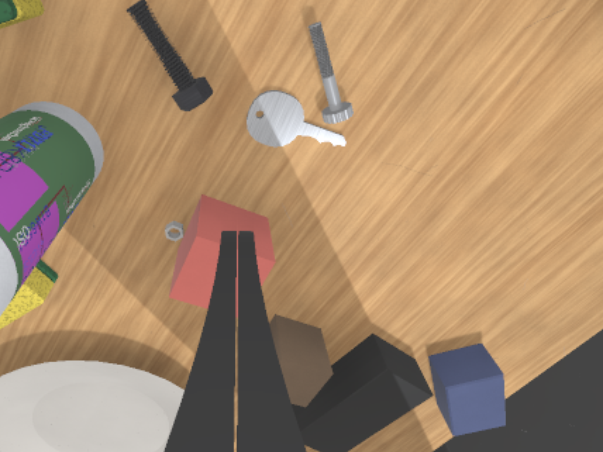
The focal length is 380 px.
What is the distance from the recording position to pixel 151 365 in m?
0.271

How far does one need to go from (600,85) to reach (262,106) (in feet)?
0.545

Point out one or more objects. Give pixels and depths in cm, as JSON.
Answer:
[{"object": "nut", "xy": [171, 234], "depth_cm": 21.2}, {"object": "key", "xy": [283, 121], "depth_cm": 18.7}, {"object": "cube", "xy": [207, 248], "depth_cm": 17.6}, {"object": "block", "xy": [300, 358], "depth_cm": 24.2}, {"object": "bolt", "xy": [175, 66], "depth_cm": 15.5}]

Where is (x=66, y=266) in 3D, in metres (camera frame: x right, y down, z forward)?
(-0.142, 0.025, 0.215)

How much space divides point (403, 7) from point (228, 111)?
0.091 metres

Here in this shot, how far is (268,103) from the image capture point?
180 millimetres

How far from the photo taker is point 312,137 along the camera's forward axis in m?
0.197

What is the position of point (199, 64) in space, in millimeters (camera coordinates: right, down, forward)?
(-48, -75, 167)

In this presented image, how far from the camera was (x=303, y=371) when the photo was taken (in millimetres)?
242

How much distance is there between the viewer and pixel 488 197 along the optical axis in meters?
0.237

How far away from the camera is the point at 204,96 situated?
162 millimetres

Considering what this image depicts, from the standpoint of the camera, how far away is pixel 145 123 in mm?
177

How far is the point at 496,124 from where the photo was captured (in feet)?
0.695

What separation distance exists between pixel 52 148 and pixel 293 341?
178mm
